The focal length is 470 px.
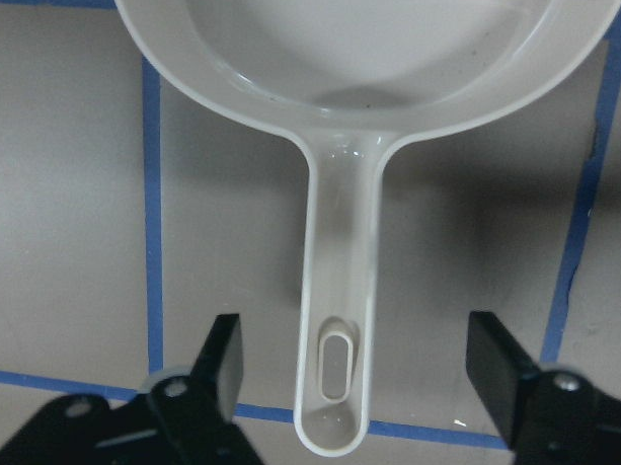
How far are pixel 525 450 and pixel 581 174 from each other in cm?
20.0

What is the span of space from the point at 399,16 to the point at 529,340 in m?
0.19

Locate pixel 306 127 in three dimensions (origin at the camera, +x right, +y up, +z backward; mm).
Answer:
(-2, 44, -198)

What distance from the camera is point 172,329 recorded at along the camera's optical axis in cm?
29.2

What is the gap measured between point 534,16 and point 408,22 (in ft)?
0.19

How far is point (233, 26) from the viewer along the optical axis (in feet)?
0.76

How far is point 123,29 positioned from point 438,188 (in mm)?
190

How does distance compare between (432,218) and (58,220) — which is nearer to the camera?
(432,218)

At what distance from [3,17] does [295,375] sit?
0.853 feet

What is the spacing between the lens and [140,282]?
287 millimetres

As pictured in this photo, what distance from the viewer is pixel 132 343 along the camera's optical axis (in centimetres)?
29.7

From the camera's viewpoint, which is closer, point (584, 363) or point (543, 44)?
point (543, 44)

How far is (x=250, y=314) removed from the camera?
0.28 m

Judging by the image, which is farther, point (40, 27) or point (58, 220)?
point (58, 220)

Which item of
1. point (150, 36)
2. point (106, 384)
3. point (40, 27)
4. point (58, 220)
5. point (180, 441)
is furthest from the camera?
point (106, 384)

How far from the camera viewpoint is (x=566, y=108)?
24.0 centimetres

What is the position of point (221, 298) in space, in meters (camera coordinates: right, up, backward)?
(-0.053, -0.039, -0.284)

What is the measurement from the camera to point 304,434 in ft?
0.69

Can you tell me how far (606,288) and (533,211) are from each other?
6.1cm

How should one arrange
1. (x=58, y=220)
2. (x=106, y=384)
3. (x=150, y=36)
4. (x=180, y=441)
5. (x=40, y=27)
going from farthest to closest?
(x=106, y=384) > (x=58, y=220) > (x=40, y=27) > (x=150, y=36) > (x=180, y=441)

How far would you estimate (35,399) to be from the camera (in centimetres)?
31.4

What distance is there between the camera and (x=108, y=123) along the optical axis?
267mm

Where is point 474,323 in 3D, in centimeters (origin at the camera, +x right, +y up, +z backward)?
(5.3, -2.9, -15.1)
